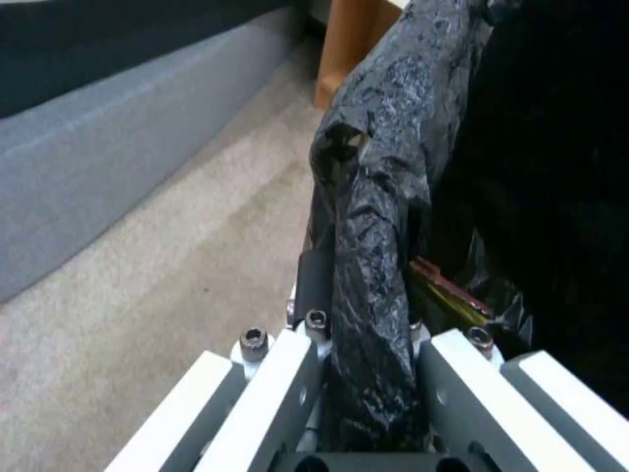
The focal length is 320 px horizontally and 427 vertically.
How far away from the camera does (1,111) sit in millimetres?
389

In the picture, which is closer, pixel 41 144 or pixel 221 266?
pixel 41 144

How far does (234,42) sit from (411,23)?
0.66 meters

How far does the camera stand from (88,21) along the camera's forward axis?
0.42 m

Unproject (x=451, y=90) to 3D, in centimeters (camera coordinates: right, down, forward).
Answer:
(5.3, -4.4, 12.6)

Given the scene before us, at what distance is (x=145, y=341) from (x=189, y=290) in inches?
3.59

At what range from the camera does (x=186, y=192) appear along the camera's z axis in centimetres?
66.3

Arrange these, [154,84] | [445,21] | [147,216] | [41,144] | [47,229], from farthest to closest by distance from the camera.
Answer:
1. [147,216]
2. [154,84]
3. [47,229]
4. [41,144]
5. [445,21]

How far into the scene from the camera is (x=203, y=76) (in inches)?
25.43

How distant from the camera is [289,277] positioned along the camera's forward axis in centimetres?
61.1

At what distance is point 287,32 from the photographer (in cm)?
98.9

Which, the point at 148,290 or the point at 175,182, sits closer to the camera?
the point at 148,290

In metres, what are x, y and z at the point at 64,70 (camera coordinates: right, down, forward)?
(-0.339, -0.168, 0.425)

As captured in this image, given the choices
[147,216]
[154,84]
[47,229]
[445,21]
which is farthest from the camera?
[147,216]

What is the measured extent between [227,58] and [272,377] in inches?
28.31

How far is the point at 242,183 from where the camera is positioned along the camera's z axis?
71.5 cm

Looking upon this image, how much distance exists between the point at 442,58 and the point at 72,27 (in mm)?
479

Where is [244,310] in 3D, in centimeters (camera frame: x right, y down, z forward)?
(-12.7, 9.4, 55.6)

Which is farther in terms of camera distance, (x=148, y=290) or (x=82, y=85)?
(x=148, y=290)

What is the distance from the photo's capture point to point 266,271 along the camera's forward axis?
1.996 feet

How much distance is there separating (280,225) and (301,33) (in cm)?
67.8

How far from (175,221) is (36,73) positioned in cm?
26.7

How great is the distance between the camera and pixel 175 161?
0.67 m
